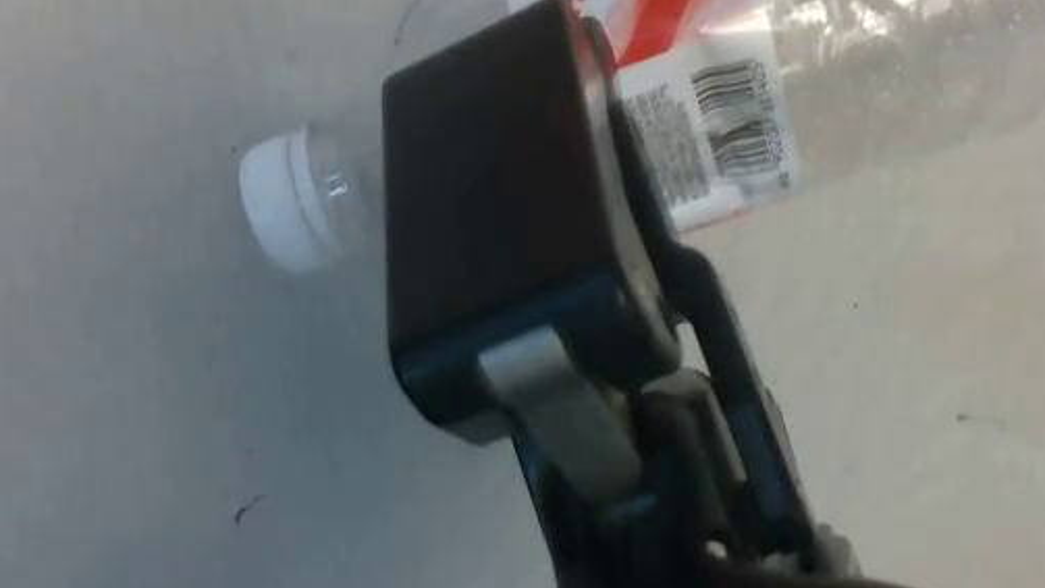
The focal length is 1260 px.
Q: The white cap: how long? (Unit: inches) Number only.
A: 1.2
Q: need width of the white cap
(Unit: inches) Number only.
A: 0.7
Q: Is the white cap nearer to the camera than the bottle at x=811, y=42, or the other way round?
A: bottle
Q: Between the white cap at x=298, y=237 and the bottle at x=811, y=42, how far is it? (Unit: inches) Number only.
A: 4.7
